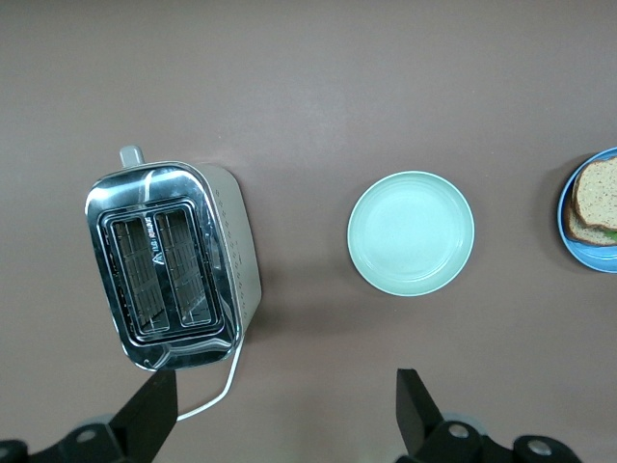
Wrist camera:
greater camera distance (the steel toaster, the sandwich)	The sandwich
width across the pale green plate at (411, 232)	200 mm
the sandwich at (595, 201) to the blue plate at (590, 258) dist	98 mm
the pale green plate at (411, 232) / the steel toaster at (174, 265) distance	362 mm
